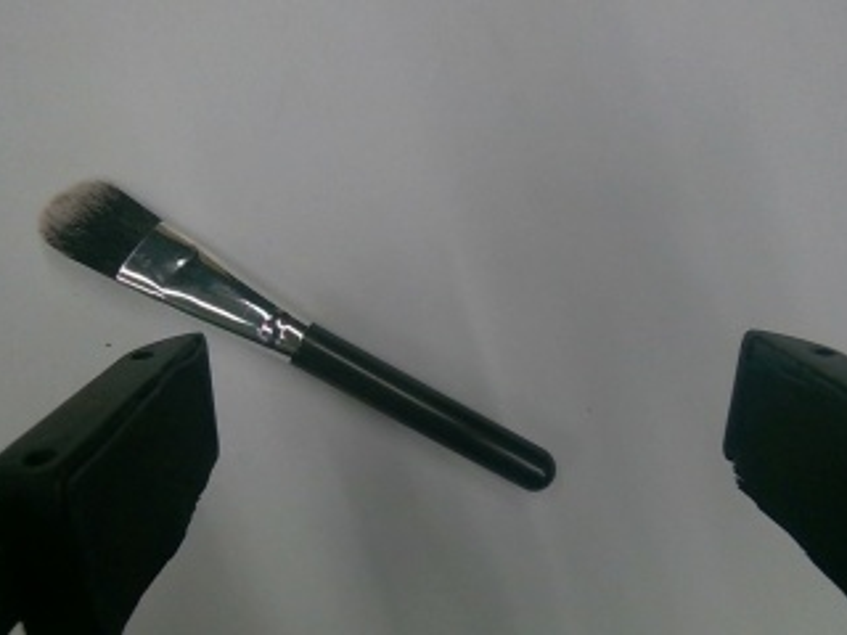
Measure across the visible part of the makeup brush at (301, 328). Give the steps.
Physical span: about 13.9 cm
Endpoints: (51, 201), (544, 451)
Span in the image = sqrt((544 - 51)^2 + (451 - 201)^2) = 553 px
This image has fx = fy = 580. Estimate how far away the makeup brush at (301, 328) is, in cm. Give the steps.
Depth = focal length * physical span / span in the image = 580 * 13.9 / 553 = 14.6 cm
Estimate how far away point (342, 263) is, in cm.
15.0
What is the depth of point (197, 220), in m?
0.146
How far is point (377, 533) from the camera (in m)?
0.154
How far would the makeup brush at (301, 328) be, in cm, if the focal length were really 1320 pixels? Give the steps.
Depth = focal length * physical span / span in the image = 1320 * 13.9 / 553 = 33.2 cm
